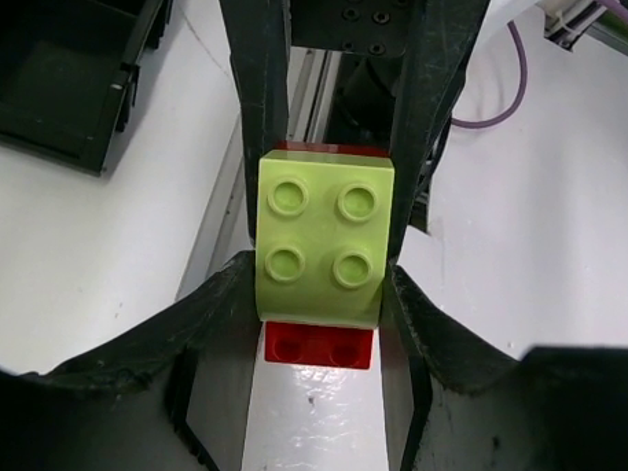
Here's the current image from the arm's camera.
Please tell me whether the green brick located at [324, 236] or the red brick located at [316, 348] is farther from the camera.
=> The red brick is the more distant one.
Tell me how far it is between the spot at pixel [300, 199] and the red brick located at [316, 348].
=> approx 4.8 centimetres
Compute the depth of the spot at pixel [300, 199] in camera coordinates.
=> About 12.8 centimetres from the camera.
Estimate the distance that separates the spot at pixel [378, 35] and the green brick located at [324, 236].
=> My estimate is 8.8 centimetres.
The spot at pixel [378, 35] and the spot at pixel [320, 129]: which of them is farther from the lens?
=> Farther: the spot at pixel [320, 129]
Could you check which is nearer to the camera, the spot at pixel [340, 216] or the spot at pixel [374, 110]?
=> Pretty sure it's the spot at pixel [340, 216].
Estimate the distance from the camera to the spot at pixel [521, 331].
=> The camera is 49.6 centimetres from the spot at pixel [521, 331].
